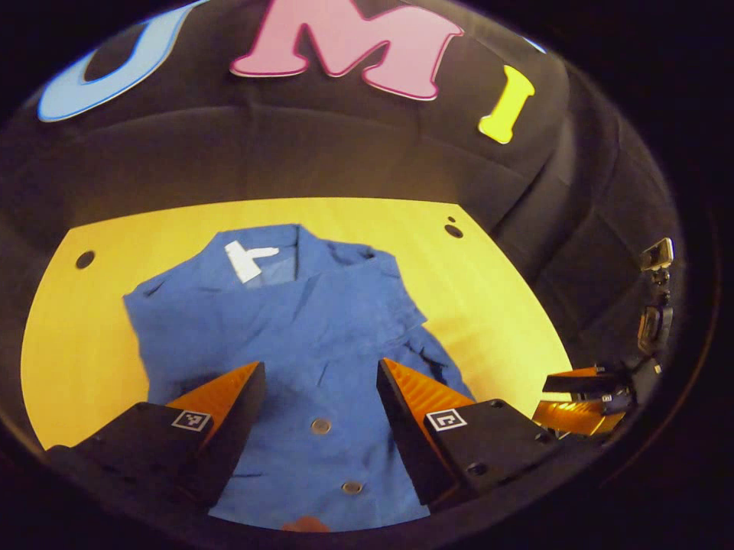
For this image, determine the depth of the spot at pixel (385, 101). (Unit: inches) roughly 12.8 in
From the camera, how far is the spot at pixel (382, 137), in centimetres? roughly 40.0 cm
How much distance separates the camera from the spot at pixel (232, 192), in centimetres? roughly 38.9 cm
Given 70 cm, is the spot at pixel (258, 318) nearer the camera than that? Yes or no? yes
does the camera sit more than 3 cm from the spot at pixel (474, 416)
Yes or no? yes
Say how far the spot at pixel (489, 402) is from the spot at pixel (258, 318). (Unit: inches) roughly 11.2 in
